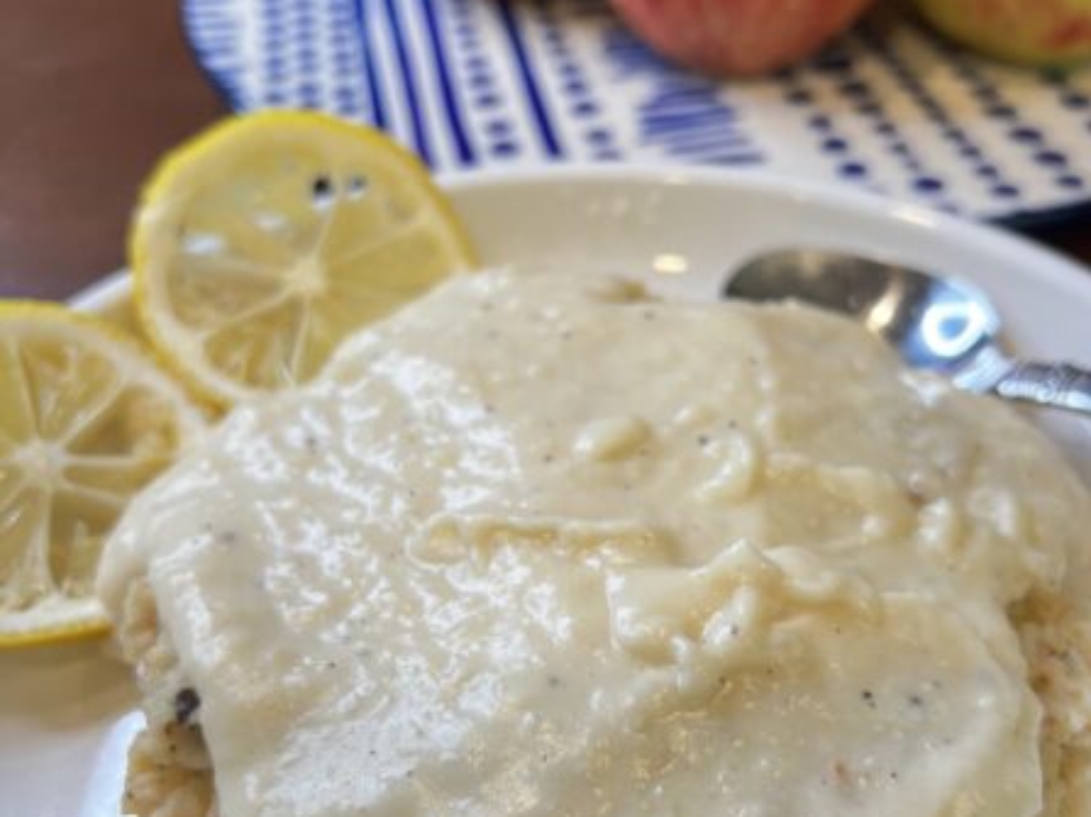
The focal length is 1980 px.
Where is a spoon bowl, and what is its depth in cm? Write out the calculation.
Position in the image: (879, 303)
Opposite edges: (740, 267), (997, 335)
Span in pixels = √((997 - 740)² + (335 - 267)²) = 266 px
Physical span ≈ 4.5 cm
Depth = focal length · physical span / span in pixels = 1980 · 4.5 / 266 = 33.5 cm
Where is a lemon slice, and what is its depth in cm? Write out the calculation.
Position in the image: (281, 247)
Opposite edges: (137, 310), (430, 181)
Span in pixels = √((430 - 137)² + (310 - 181)²) = 320 px
Physical span ≈ 5.5 cm
Depth = focal length · physical span / span in pixels = 1980 · 5.5 / 320 = 34.0 cm
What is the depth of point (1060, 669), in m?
0.276
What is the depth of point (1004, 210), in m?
0.375
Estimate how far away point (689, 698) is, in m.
0.255
